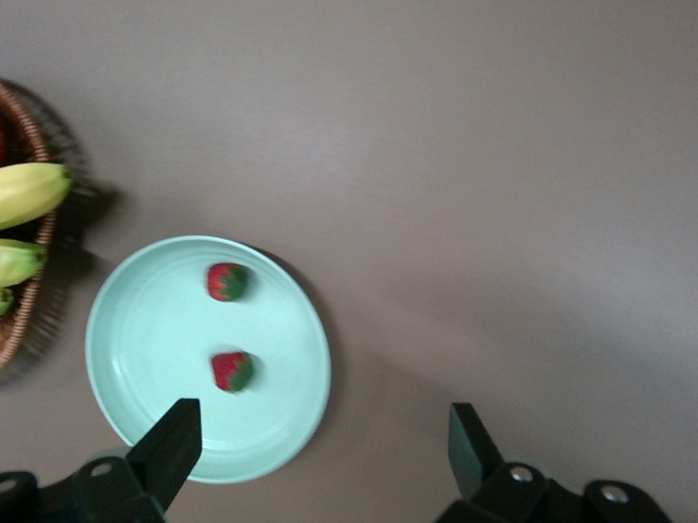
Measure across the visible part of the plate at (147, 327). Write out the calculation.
Real size ≈ 20.1 cm
Edge pixels: (97, 295), (321, 419)
Size in the image = sqrt((321 - 97)^2 + (419 - 295)^2) = 256 px
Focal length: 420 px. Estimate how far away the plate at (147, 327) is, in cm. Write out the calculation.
Distance = focal length * real size / size in the image = 420 * 20.1 / 256 = 33.0 cm
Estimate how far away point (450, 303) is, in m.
0.322
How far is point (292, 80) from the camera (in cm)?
31.8
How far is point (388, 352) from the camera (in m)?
0.333
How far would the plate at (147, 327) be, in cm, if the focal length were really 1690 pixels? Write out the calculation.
Distance = focal length * real size / size in the image = 1690 * 20.1 / 256 = 132.7 cm
